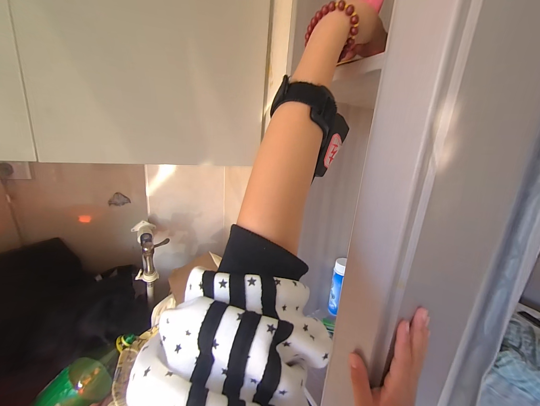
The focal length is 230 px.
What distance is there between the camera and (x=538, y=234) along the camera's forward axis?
0.401 metres

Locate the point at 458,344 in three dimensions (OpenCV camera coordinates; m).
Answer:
(0.340, 0.254, 0.411)

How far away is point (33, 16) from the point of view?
26.8cm

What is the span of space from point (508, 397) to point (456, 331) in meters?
1.338

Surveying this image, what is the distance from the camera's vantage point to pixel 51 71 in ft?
0.957

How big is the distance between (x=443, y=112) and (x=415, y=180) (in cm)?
6.3

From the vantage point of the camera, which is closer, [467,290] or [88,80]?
[88,80]

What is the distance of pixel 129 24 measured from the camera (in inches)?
13.12

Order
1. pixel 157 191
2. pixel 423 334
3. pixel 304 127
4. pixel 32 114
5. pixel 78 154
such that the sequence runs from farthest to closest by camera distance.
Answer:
pixel 157 191 > pixel 78 154 > pixel 32 114 > pixel 423 334 > pixel 304 127

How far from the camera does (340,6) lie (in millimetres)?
213

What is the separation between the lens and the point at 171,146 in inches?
16.54

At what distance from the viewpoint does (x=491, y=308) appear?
1.602 ft

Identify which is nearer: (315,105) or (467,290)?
(315,105)

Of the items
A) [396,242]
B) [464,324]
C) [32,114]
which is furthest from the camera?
[464,324]

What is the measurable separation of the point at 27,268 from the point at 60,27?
28.15 inches

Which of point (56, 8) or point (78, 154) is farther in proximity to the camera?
point (78, 154)

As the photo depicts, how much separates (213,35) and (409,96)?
361 mm

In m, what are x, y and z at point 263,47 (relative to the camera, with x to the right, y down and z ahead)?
(-0.013, -0.305, 0.450)

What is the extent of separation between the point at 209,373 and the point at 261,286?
0.055 m

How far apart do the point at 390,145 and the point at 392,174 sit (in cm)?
3.0

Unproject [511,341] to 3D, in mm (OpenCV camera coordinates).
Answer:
(1383, 795, 1308)

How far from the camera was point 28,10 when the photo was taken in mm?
266

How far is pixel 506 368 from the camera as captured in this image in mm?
1185
